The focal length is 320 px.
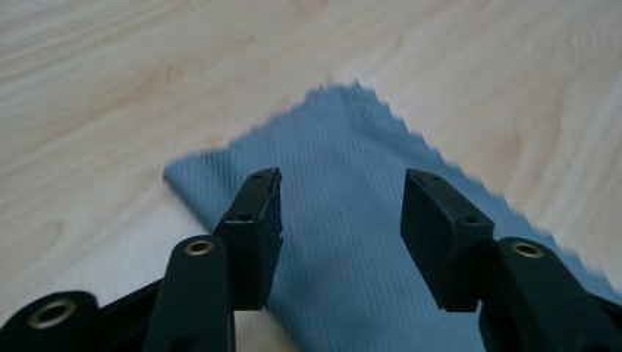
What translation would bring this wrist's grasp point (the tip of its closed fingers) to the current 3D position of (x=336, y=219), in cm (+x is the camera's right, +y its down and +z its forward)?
(0.3, 1.4, 4.7)

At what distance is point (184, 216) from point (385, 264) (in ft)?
0.330

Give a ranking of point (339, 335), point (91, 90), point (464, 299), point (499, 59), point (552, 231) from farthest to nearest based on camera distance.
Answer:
point (499, 59)
point (91, 90)
point (552, 231)
point (339, 335)
point (464, 299)

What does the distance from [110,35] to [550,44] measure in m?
0.309

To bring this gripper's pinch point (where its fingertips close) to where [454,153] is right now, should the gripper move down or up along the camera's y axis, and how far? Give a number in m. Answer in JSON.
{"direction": "up", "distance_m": 0.021}

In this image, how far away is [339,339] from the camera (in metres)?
0.134

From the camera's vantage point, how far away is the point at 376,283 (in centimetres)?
14.6

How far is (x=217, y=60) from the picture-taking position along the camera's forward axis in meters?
0.206

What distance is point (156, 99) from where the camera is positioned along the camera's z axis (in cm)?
19.0

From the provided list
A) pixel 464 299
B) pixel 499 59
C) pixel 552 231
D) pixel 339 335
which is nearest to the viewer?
pixel 464 299

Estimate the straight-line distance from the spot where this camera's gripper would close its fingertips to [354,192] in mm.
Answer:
55

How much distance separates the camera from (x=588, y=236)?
161 millimetres

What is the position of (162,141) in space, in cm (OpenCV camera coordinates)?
(-8.3, -1.9, 17.7)

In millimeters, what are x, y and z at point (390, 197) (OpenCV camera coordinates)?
(42, 11, 167)

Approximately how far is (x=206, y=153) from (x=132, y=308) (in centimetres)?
11.8

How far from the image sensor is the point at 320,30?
22.4 centimetres

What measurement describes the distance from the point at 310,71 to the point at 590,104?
0.594 ft

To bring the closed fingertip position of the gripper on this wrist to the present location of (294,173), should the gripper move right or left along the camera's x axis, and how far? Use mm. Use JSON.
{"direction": "left", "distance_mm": 19}

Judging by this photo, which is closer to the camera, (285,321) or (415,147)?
(285,321)

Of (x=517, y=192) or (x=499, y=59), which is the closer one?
(x=517, y=192)

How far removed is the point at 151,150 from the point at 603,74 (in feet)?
0.969

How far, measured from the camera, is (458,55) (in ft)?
0.718

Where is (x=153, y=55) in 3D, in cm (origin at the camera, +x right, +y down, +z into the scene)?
(-10.3, -7.9, 20.7)

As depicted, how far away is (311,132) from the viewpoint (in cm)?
18.4

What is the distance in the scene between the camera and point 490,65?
0.707 feet

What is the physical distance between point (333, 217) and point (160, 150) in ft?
0.332

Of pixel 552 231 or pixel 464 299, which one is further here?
pixel 552 231
